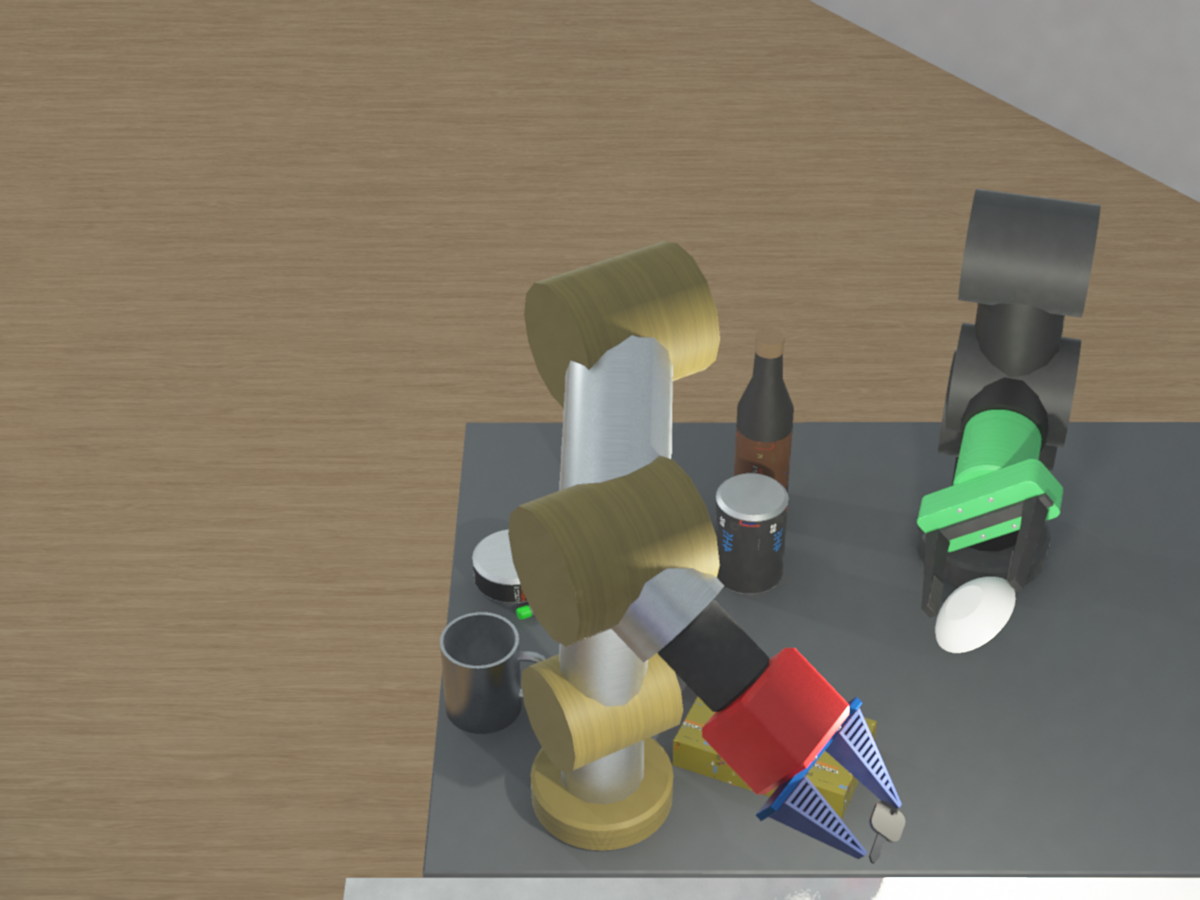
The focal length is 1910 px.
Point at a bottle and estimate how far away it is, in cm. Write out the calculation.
Pixel: (765, 414)
Endpoints: (737, 407), (793, 411)
Span in pixels = √((793 - 737)² + (411 - 407)²) = 56 px
Physical span ≈ 5.9 cm
Depth = focal length × physical span / span in pixels = 1910 × 5.9 / 56 = 201.2 cm
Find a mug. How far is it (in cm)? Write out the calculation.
Pixel: (485, 686)
Endpoints: (454, 724), (507, 620)
Span in pixels = √((507 - 454)² + (724 - 620)²) = 117 px
Physical span ≈ 11.3 cm
Depth = focal length × physical span / span in pixels = 1910 × 11.3 / 117 = 184.5 cm
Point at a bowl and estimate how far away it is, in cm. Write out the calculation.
Pixel: (974, 614)
Endpoints: (938, 640), (1010, 586)
Span in pixels = √((1010 - 938)² + (640 - 586)²) = 90 px
Physical span ≈ 7.9 cm
Depth = focal length × physical span / span in pixels = 1910 × 7.9 / 90 = 167.7 cm
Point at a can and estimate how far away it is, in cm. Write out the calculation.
Pixel: (751, 532)
Endpoints: (751, 474), (751, 593)
Span in pixels = 593 - 474 = 119 px
Physical span ≈ 12.5 cm
Depth = focal length × physical span / span in pixels = 1910 × 12.5 / 119 = 200.6 cm
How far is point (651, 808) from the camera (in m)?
1.73
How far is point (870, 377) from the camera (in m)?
3.79
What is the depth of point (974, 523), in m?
1.75
